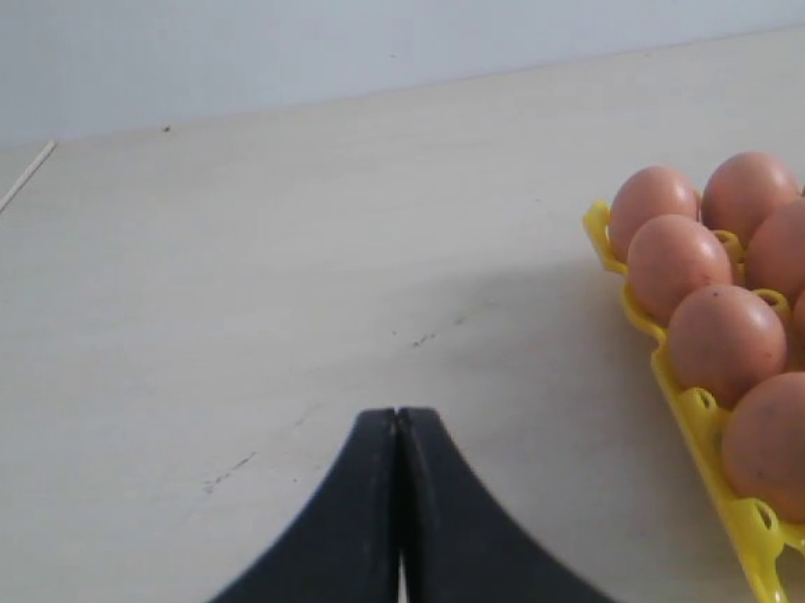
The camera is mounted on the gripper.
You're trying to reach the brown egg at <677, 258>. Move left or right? Confirmed: right.
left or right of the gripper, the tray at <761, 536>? I'm going with right.
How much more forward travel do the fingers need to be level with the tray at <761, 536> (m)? Approx. 0.076 m.
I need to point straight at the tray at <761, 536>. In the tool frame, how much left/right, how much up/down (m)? Go 0.117 m right and 0.083 m down.
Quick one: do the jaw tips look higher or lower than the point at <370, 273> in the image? In the image, the jaw tips appear lower than the point at <370, 273>.
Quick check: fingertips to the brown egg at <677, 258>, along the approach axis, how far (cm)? Still 17.2 cm.
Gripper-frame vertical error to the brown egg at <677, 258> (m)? Go 0.022 m down.
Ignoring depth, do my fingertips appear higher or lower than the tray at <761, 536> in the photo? In the photo, the fingertips appear higher than the tray at <761, 536>.
